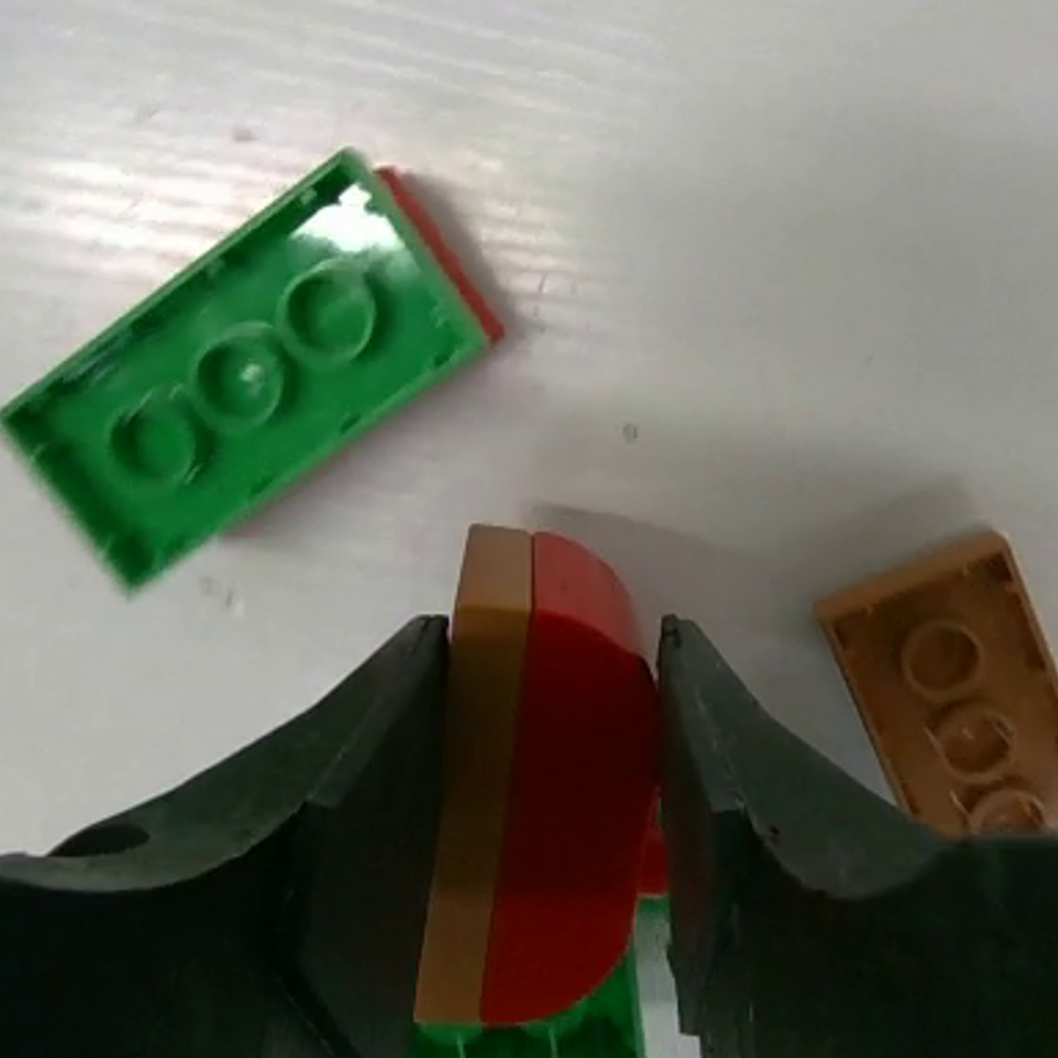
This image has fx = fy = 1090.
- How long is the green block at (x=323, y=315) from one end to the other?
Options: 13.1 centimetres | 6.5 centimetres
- 6.5 centimetres
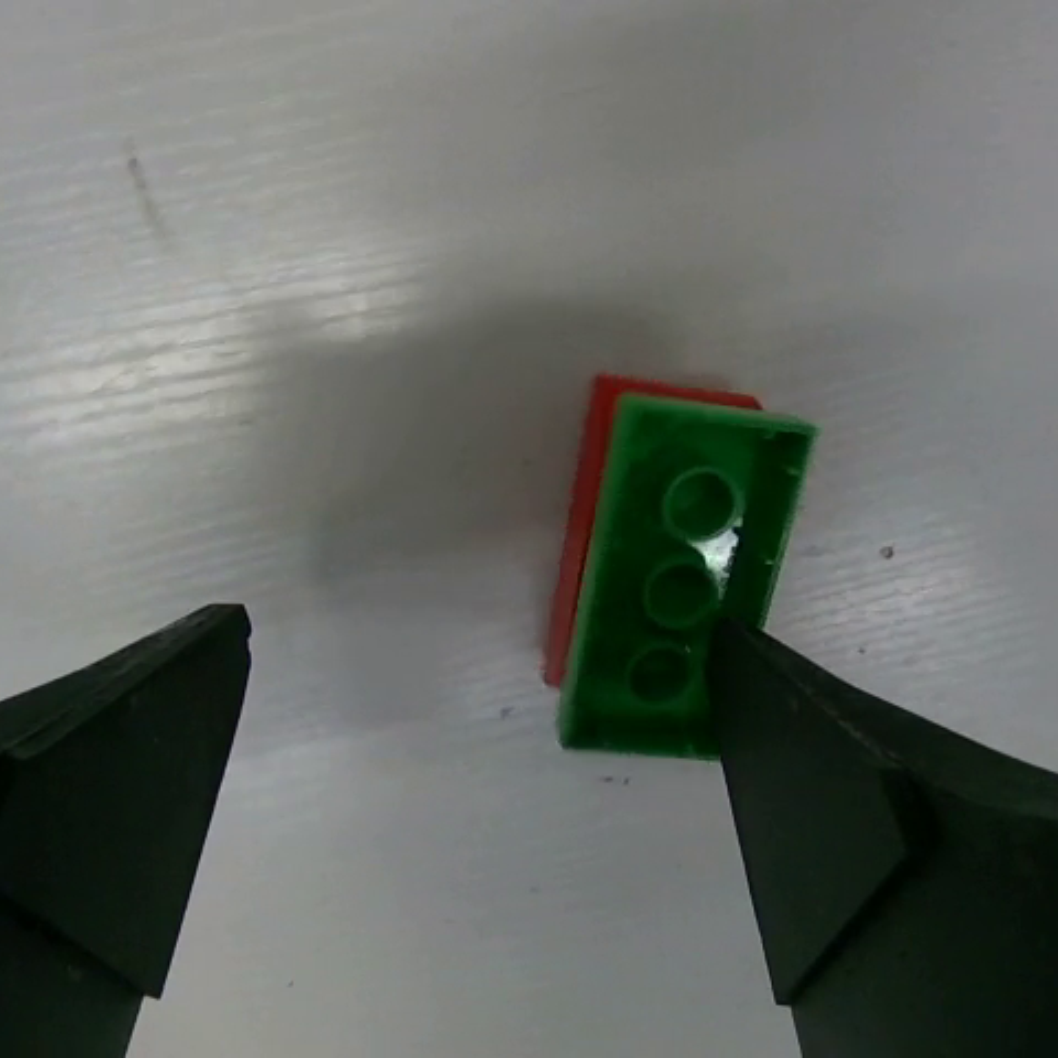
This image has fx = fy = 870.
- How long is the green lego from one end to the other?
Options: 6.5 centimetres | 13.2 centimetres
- 6.5 centimetres
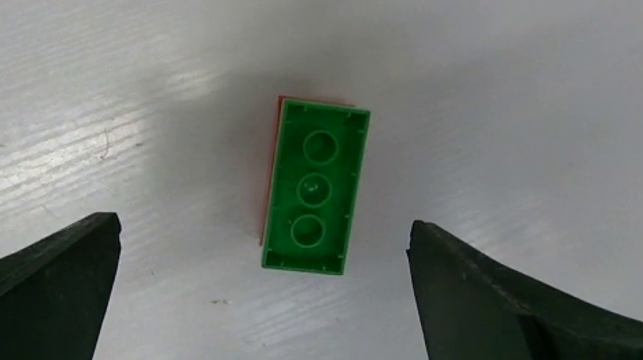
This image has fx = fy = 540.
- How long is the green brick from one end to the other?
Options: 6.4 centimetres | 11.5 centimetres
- 6.4 centimetres
